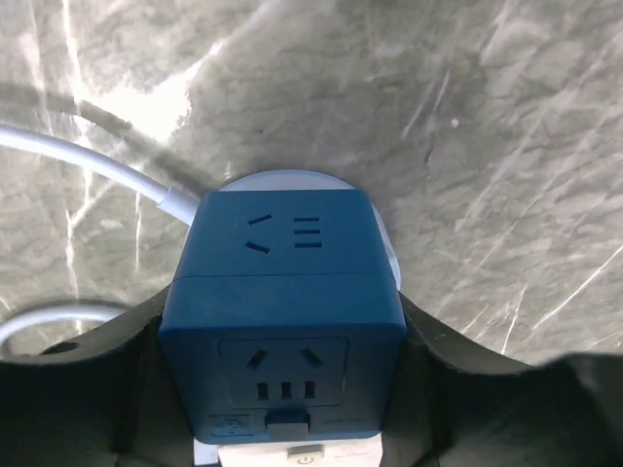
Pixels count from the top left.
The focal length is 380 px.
How wide does the hand have to open to take the plug at x=284, y=330 in m? -> Close to 0.057 metres.
